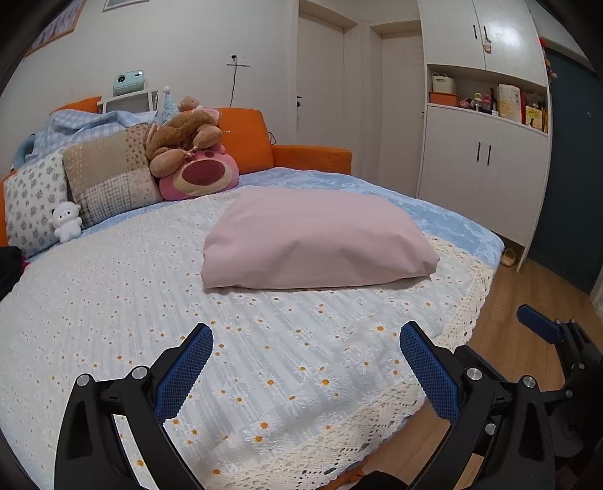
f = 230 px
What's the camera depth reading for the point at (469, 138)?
108.6 cm.

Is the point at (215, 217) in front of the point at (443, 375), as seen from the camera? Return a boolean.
False

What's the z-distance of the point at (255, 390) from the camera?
17.3 cm.

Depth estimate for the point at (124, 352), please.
17.8 cm.

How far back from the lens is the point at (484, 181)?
112.2 cm.

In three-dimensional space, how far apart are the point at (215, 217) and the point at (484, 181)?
157.2 cm.

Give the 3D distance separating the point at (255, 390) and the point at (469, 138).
171.1 cm.

